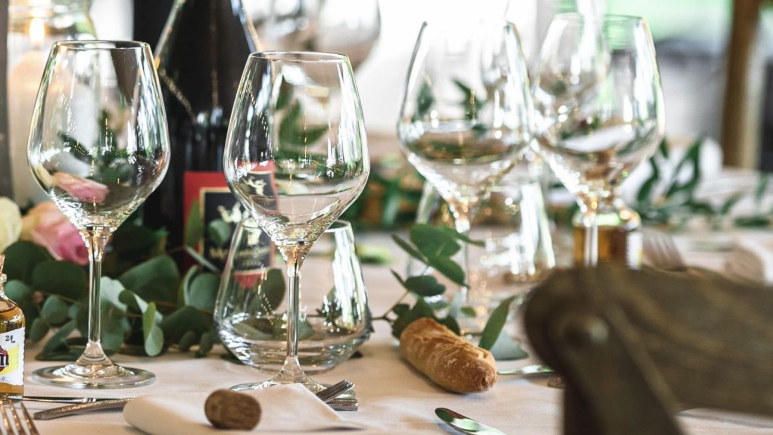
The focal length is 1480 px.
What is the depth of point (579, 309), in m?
0.648
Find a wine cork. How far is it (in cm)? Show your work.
Location: (232, 410)
Edges: (204, 405), (260, 415)
Apparent span = √((260 - 204)² + (415 - 405)²) = 57 px
Actual span ≈ 3.1 cm
Depth = focal length · actual span / apparent span = 1480 · 3.1 / 57 = 80.5 cm
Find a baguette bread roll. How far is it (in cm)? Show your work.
Location: (448, 357)
Edges: (403, 332), (493, 384)
Apparent span = √((493 - 403)² + (384 - 332)²) = 104 px
Actual span ≈ 6.9 cm
Depth = focal length · actual span / apparent span = 1480 · 6.9 / 104 = 98.2 cm
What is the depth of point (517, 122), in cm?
110.6
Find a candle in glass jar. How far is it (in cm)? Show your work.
Location: (23, 113)
Edges: (20, 204), (34, 19)
Apparent span = √((34 - 20)² + (204 - 19)²) = 186 px
Actual span ≈ 15.2 cm
Depth = focal length · actual span / apparent span = 1480 · 15.2 / 186 = 120.9 cm
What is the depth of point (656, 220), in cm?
177.2
